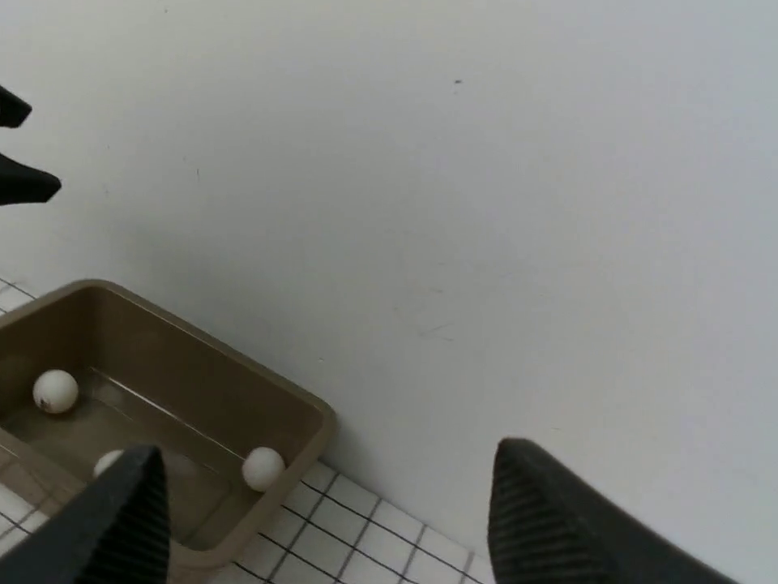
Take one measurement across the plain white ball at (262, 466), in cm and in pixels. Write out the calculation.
Real size ≈ 3.9 cm
Edges: (246, 483), (276, 453)
Size in pixels = sqrt((276 - 246)^2 + (483 - 453)^2) = 42 px
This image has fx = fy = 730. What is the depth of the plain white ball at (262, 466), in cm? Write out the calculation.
Depth = focal length * real size / size in pixels = 730 * 3.9 / 42 = 67.8 cm
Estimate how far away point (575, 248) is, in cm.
55.6
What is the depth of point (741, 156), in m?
0.481
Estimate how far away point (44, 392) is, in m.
0.699
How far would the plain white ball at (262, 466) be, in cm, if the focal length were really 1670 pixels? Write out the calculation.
Depth = focal length * real size / size in pixels = 1670 * 3.9 / 42 = 155.1 cm
